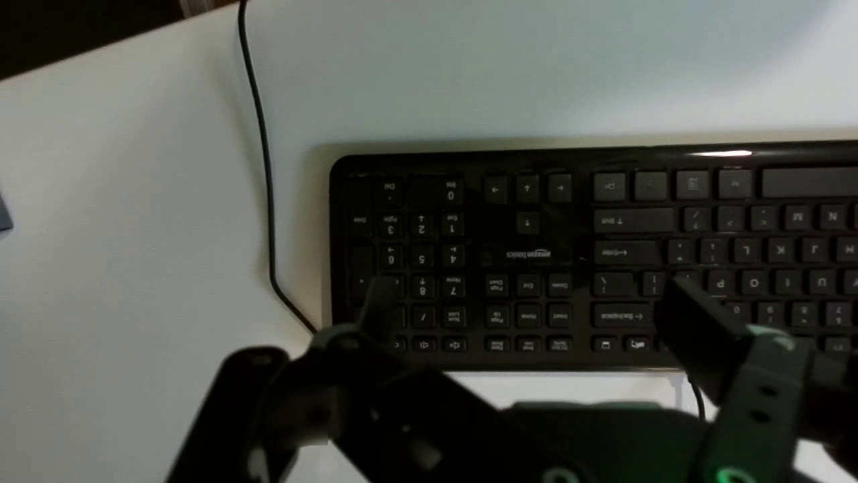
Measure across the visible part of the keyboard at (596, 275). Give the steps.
True size ~ 13.5 cm
Opposite edges: (592, 148), (599, 370)
Size in pixels = sqrt((599 - 592)**2 + (370 - 148)**2) = 222 px
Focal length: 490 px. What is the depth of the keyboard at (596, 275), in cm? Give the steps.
Distance from the camera = focal length * true size / size in pixels = 490 * 13.5 / 222 = 29.8 cm
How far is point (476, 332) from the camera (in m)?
0.305
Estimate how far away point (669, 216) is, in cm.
29.0
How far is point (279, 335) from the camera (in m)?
0.339
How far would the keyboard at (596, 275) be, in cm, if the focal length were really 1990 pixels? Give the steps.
Distance from the camera = focal length * true size / size in pixels = 1990 * 13.5 / 222 = 121.0 cm
